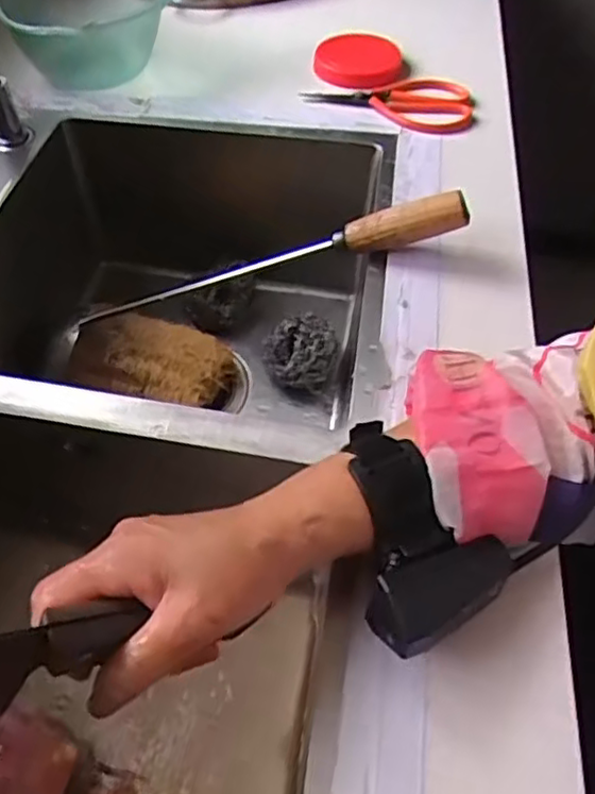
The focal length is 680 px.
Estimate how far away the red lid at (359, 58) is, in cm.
69.5
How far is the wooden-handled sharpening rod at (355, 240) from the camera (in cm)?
55.4
